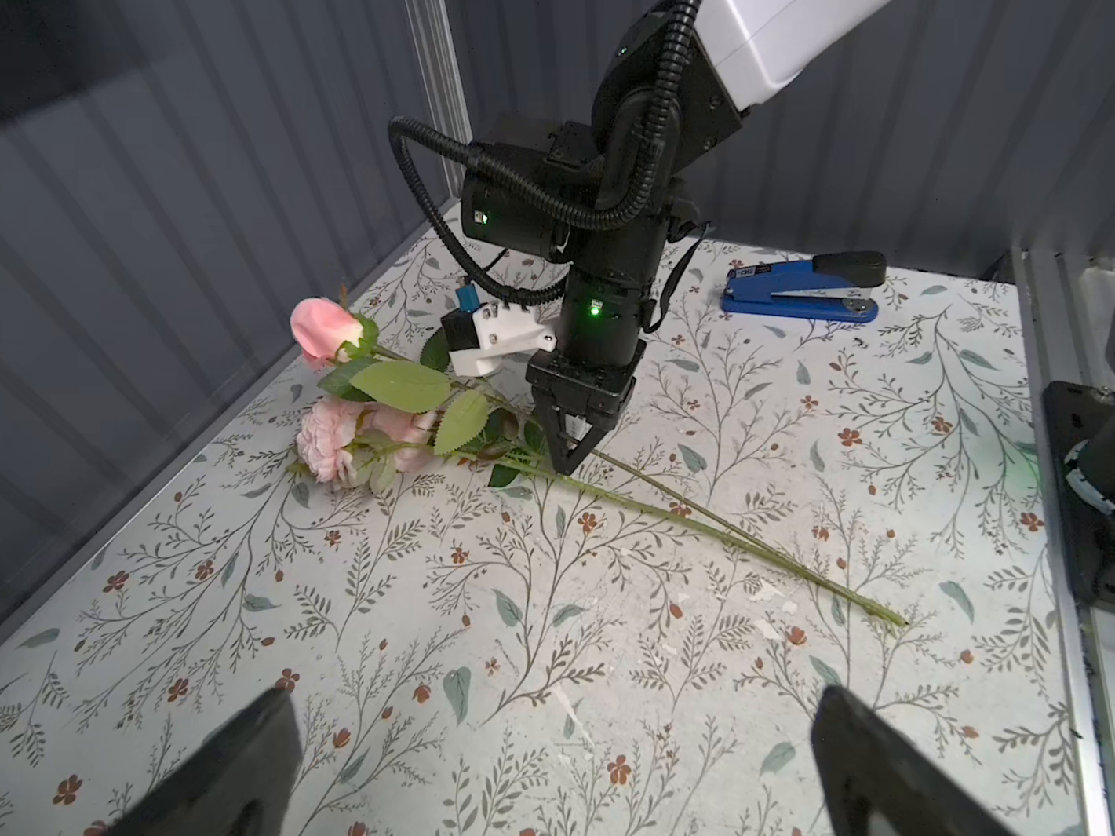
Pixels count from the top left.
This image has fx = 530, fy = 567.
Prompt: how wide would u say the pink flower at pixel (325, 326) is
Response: 4.4 centimeters

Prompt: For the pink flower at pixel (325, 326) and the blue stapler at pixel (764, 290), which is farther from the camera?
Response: the blue stapler

